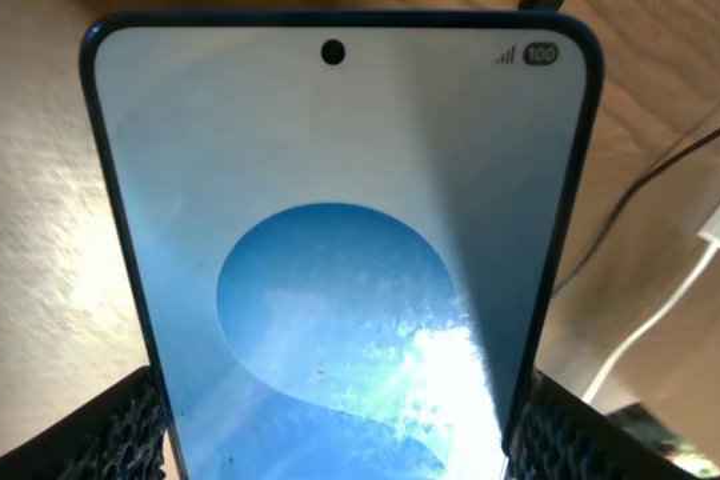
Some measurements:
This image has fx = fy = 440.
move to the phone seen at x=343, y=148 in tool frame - 0.1 cm to the right, 5.6 cm up, 0.6 cm back.
